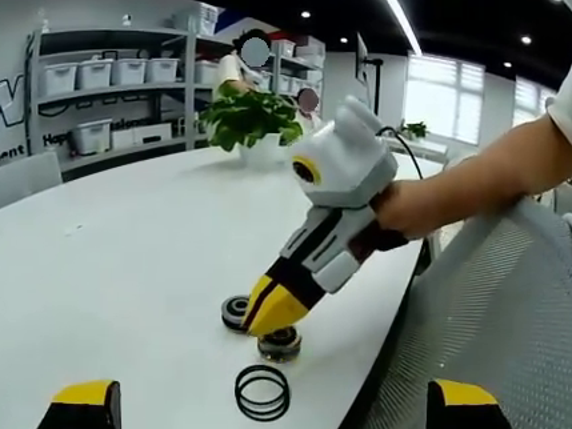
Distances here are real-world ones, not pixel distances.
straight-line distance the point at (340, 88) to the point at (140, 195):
570.4 centimetres.
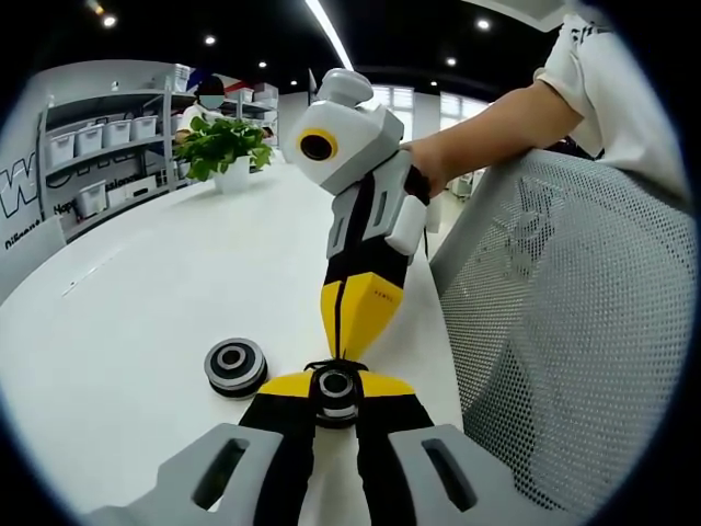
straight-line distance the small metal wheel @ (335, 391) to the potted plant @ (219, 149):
80.4 centimetres.
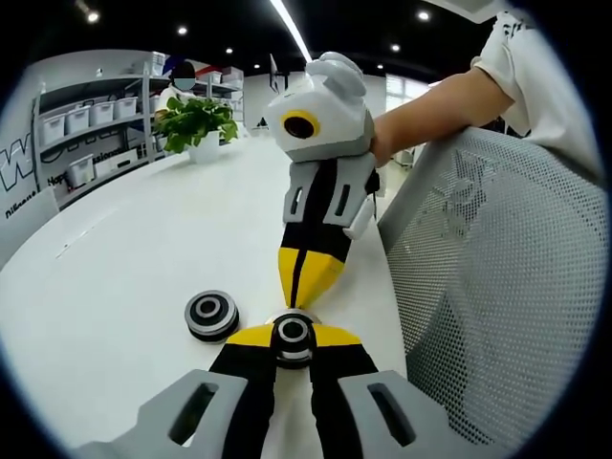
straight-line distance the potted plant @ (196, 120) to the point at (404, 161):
507.5 centimetres.
